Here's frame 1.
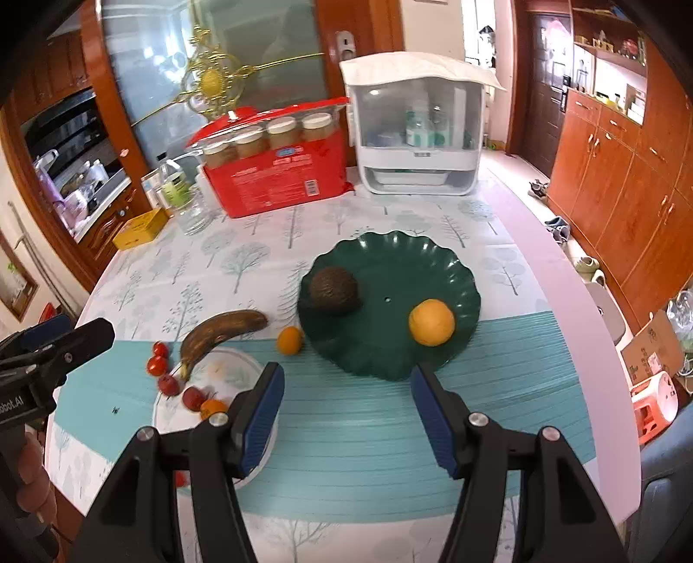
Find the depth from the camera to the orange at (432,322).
roughly 10.8 inches
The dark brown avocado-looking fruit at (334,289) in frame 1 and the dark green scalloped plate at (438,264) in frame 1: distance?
roughly 6.4 inches
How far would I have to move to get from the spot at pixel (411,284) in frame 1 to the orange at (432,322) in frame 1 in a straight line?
roughly 3.8 inches
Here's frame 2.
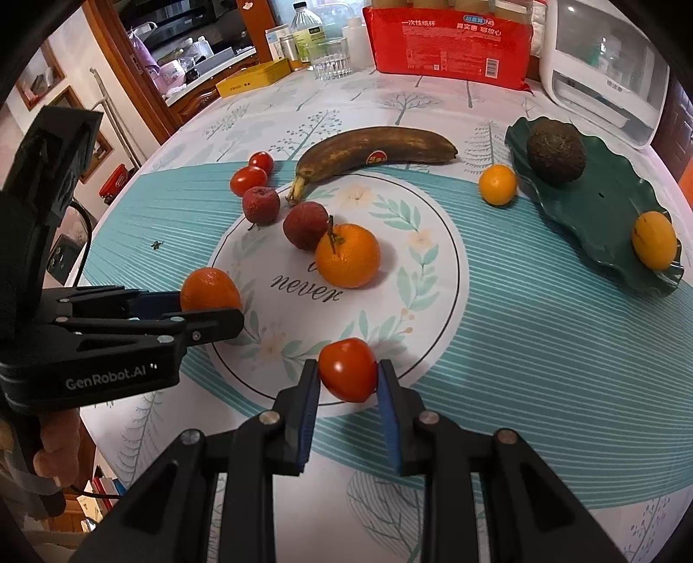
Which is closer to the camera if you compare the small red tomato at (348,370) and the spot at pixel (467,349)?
the small red tomato at (348,370)
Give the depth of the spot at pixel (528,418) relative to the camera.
roughly 4.4 inches
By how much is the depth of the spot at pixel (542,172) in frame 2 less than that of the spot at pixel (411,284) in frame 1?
7.8 inches
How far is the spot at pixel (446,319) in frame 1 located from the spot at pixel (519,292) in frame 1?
roughly 6.6 inches
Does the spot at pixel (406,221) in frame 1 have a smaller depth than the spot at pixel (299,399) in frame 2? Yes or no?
no
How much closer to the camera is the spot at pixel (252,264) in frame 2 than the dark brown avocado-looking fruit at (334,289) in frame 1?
4.6 inches
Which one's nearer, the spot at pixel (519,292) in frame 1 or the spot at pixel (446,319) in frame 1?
the spot at pixel (446,319) in frame 1
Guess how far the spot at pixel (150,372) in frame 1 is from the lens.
roughly 11.9 inches
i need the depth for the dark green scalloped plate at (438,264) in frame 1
roughly 14.5 inches
